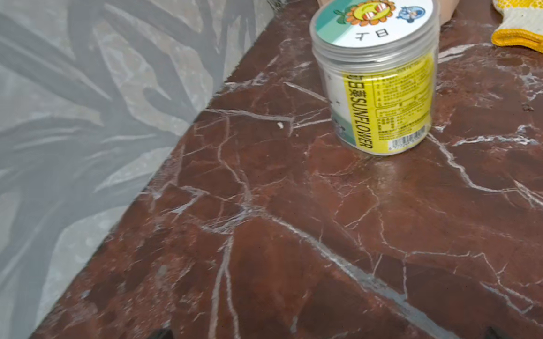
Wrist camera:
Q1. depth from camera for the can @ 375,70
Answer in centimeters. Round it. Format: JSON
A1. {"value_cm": 18}

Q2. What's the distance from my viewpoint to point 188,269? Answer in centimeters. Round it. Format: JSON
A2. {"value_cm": 23}

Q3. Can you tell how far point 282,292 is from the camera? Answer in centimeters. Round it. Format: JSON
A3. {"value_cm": 19}

